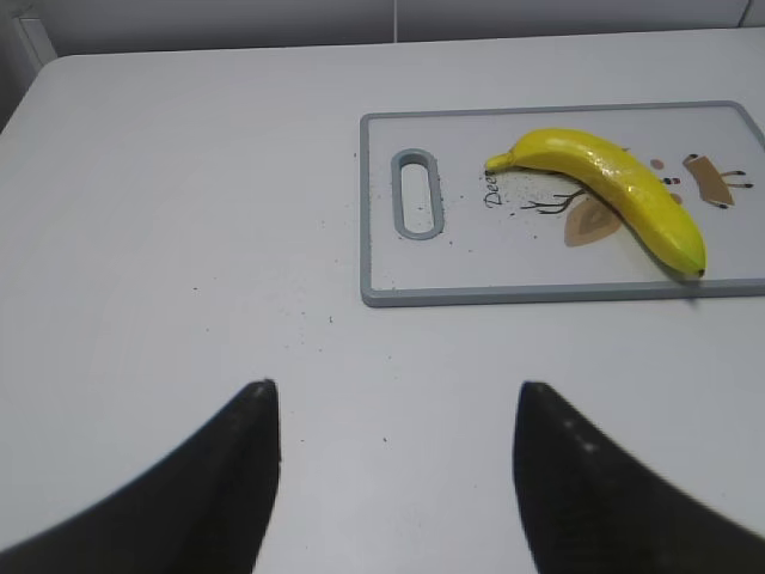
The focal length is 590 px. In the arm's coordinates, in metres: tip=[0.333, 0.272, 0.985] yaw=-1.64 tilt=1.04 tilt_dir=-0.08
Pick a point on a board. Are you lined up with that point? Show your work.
Board: at (526, 281)
Where the gripper would land if lowered straight down: below the image
Gap right in the image ≈ 0.104 m
Gap up in the image ≈ 0.215 m
Image right, in the arm's axes = (cos(yaw), sin(yaw)) = (cos(-1.64), sin(-1.64)) = (-0.069, -0.998)
Image up, in the arm's axes = (-sin(yaw), cos(yaw)) = (0.998, -0.069)
Move = gap right × image right + gap up × image up = 0.104 × (-0.069, -0.998) + 0.215 × (0.998, -0.069) = (0.207, -0.119) m
New position = tip + move = (0.333, 0.272) + (0.207, -0.119) = (0.540, 0.153) m
Length of the move = √(0.207² + (-0.119)²) = 0.239 m
Lined up (within 0.02 m)? 0.239 ≥ 0.02, so no
